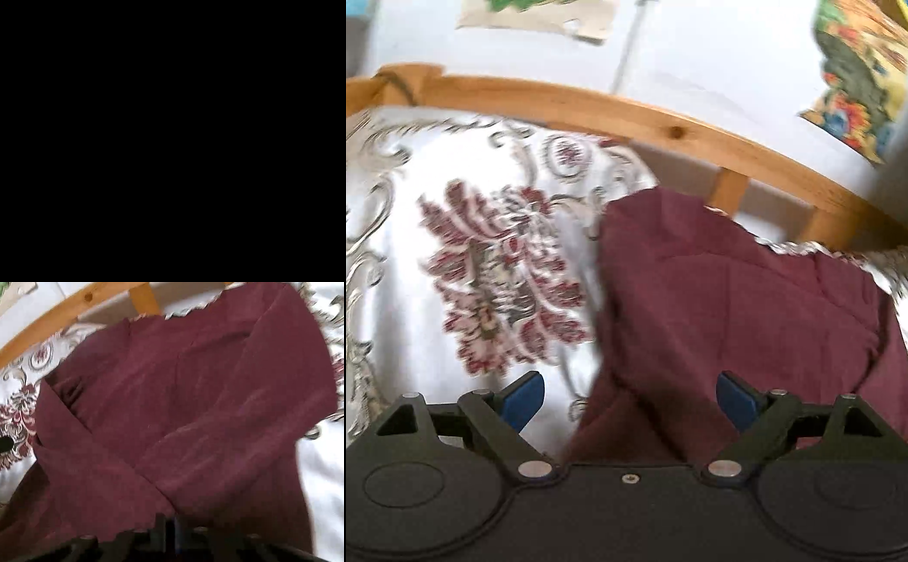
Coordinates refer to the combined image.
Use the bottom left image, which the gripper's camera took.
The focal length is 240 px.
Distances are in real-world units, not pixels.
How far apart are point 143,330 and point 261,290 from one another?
233 millimetres

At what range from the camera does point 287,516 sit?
0.514 feet

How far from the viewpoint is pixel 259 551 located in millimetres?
71

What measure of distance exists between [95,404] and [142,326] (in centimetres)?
20.3

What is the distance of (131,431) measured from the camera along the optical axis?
295mm

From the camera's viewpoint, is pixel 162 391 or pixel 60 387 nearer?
pixel 162 391

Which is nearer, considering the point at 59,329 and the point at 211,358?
the point at 211,358

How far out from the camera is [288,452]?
191mm

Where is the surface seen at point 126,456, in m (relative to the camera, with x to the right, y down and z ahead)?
(-0.051, 0.038, 0.269)

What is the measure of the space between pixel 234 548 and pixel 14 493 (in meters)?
0.339

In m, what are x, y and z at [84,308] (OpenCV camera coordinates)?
(-0.196, -0.266, 0.498)

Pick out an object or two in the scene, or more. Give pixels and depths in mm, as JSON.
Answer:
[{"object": "maroon fabric garment", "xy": [183, 403], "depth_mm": 285}]

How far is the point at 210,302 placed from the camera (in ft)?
1.375

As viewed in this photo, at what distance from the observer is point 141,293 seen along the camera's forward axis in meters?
0.476

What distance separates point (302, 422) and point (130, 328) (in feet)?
1.272

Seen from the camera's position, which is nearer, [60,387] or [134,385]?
[134,385]

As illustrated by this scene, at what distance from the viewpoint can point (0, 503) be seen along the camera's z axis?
29.8 centimetres

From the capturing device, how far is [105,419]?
331 millimetres
